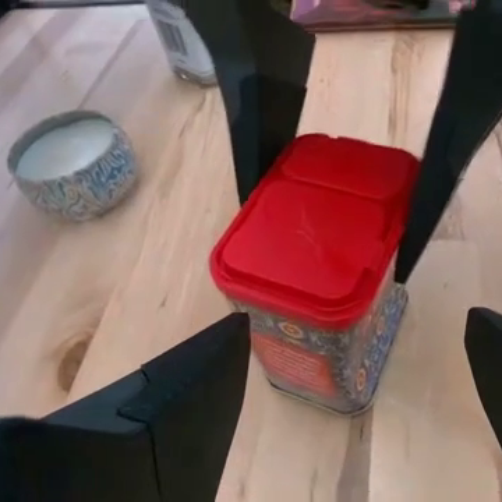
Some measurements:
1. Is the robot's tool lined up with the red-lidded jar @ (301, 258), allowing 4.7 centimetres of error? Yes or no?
yes
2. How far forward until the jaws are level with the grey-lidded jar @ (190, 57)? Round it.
Around 23 centimetres to go.
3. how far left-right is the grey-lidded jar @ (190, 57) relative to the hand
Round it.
10 centimetres left, approximately.
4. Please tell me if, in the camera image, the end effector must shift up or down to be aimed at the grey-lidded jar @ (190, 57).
Camera frame says up.
